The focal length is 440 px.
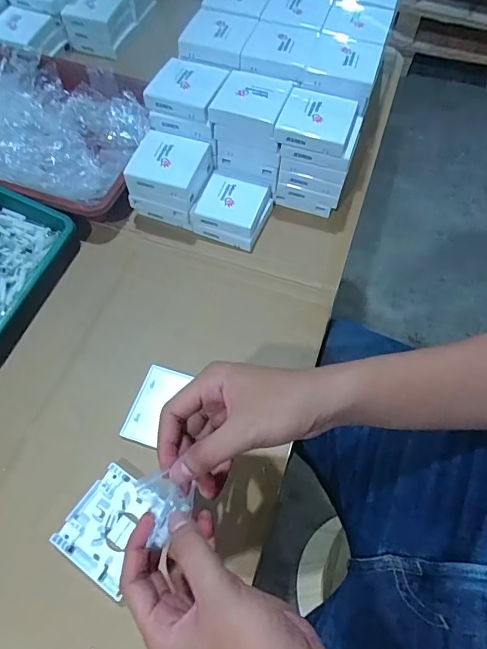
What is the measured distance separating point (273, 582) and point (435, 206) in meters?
1.30

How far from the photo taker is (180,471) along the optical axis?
1.035 feet

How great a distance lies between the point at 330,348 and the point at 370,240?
1013 mm

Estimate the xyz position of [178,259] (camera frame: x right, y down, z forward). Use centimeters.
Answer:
(-8.6, -8.6, 57.9)

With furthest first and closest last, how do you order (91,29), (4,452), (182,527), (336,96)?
1. (91,29)
2. (336,96)
3. (4,452)
4. (182,527)

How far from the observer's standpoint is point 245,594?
0.26 metres

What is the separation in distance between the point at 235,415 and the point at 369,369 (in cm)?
10.8

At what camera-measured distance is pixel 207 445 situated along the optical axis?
307mm

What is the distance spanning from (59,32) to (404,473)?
2.771 feet

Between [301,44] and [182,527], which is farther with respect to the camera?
[301,44]

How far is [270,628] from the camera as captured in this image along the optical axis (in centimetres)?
25.6

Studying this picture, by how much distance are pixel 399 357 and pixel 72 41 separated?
2.520ft

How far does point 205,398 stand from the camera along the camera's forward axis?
0.33 metres

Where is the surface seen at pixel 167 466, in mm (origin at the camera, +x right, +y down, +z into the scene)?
(-56, 104, 321)

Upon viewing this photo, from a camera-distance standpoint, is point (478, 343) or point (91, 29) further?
point (91, 29)

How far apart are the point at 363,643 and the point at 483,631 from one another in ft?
0.32

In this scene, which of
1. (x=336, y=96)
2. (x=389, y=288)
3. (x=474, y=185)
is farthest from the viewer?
(x=474, y=185)

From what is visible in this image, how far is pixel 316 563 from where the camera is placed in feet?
3.44

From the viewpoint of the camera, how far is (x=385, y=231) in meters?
1.49

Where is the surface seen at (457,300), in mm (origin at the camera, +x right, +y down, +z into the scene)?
(719, -82, 1465)

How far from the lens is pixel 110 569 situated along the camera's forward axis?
400mm

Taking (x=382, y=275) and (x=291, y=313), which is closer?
(x=291, y=313)

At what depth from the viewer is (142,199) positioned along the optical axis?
0.57 meters
